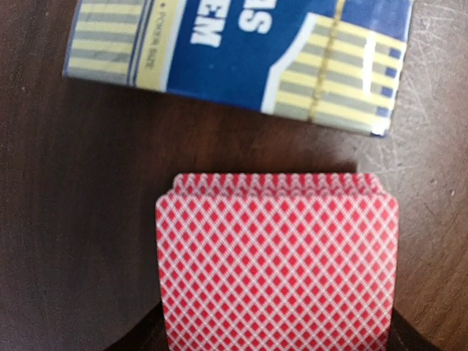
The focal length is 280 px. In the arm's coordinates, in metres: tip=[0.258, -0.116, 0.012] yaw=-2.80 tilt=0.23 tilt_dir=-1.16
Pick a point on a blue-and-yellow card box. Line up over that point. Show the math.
Blue-and-yellow card box: pixel (246, 30)
Where the gripper would land: (274, 295)
Error right in the picture ≈ -0.007 m
Error up in the picture ≈ 0.088 m
Picture right, in the arm's axes = (cos(yaw), sin(yaw)) = (cos(-2.80), sin(-2.80)) = (-0.942, -0.335)
Picture up, in the arm's axes = (-sin(yaw), cos(yaw)) = (0.335, -0.942)
Move = error right * picture right + error up * picture up = -0.007 * (-0.942, -0.335) + 0.088 * (0.335, -0.942) = (0.036, -0.081) m
Target = tip + move = (0.258, -0.116) + (0.036, -0.081) = (0.294, -0.197) m
Distance to move = sqrt(0.036^2 + (-0.081)^2) = 0.089 m
Lined up to begin with (within 0.02 m)? 0.089 >= 0.02, so no
